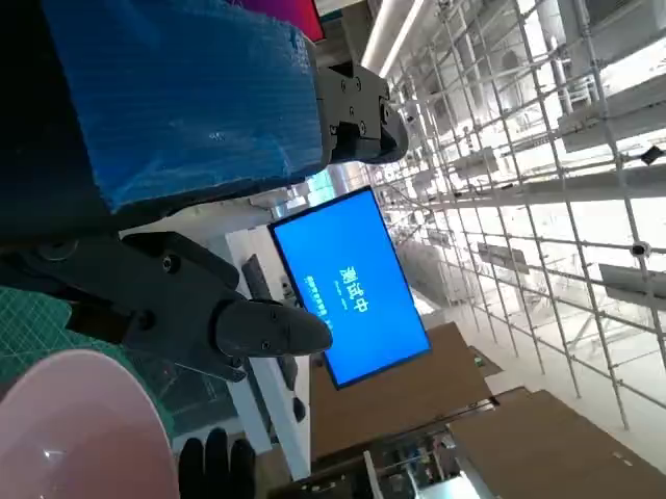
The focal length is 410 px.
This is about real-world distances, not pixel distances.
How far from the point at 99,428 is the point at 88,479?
3.6 cm

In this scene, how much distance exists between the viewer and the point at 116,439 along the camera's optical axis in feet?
1.039

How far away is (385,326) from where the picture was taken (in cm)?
132.1

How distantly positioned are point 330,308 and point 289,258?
0.206m

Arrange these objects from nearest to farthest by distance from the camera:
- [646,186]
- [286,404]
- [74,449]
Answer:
[74,449] < [286,404] < [646,186]

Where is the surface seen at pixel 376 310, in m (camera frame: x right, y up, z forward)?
(0.143, -0.187, 1.317)

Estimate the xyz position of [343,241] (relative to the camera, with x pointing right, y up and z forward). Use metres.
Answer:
(0.039, 0.033, 1.300)

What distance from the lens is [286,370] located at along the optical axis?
122.9 centimetres

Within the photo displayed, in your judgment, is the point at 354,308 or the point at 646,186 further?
the point at 646,186

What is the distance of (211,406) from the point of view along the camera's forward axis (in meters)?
1.406

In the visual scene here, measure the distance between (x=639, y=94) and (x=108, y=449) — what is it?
3.045m

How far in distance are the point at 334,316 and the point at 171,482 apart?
1.004 metres

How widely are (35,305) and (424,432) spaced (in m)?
3.443

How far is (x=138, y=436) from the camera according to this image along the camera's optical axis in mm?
321

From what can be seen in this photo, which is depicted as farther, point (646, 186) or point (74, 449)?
point (646, 186)

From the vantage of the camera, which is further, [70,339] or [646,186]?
[646,186]

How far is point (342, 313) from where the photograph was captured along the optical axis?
4.306 feet

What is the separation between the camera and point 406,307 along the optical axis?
4.335 ft

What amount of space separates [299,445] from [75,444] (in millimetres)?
921

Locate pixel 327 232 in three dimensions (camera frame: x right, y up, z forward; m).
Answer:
(-0.014, 0.063, 1.295)

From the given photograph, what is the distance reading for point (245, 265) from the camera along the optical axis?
1148 mm

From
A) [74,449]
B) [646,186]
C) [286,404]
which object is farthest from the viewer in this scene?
[646,186]

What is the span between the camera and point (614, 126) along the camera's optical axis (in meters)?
2.584
